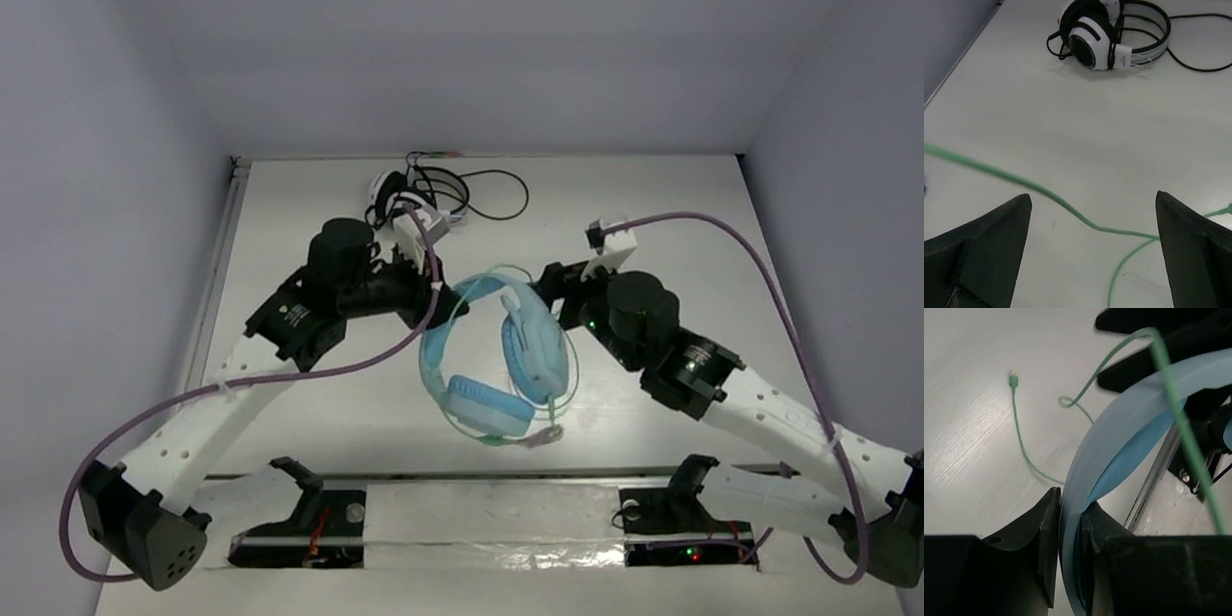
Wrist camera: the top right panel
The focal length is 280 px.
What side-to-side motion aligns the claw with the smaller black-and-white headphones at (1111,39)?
0.9 in right.
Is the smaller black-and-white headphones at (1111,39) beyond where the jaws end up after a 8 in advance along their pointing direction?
Yes.
